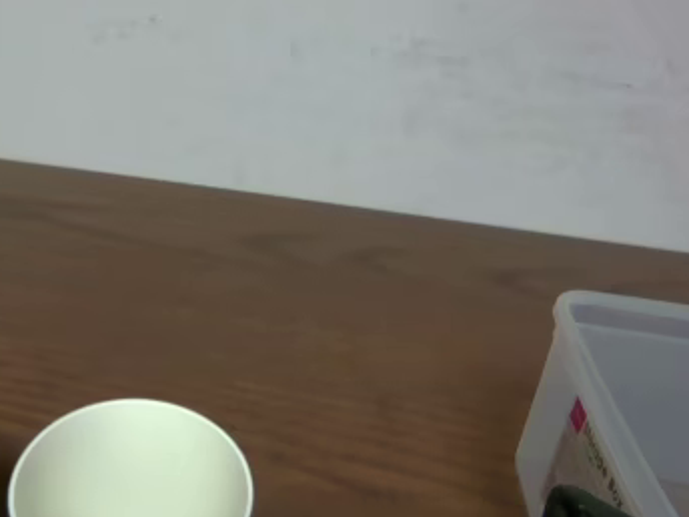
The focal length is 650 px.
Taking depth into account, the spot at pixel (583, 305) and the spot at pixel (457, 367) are 11.6 cm apart.
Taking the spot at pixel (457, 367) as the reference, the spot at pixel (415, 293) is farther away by 7.4 cm.
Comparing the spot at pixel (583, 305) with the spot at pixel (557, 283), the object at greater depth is the spot at pixel (557, 283).
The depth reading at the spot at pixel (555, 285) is 55.5 cm.
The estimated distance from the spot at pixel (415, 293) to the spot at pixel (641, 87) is 25.5 cm.
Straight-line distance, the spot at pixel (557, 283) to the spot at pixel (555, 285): 0.5 cm.
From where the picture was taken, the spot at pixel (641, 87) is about 57.4 cm away.
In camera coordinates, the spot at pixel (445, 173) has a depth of 60.5 cm.
